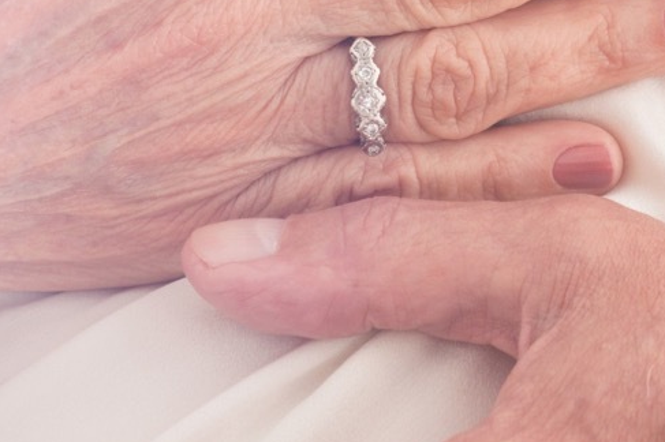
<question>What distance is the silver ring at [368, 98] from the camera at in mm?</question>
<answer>307 mm</answer>
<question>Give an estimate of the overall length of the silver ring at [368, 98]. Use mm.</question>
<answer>18 mm</answer>
